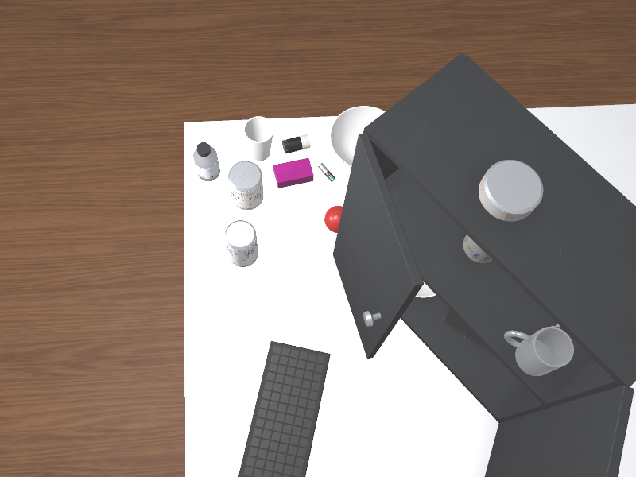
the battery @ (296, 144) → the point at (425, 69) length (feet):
4.4
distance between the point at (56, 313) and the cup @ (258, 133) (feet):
3.9
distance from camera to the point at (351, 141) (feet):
5.2
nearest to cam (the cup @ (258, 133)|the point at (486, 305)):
point at (486, 305)
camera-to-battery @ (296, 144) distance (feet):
5.0
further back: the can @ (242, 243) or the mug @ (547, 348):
can
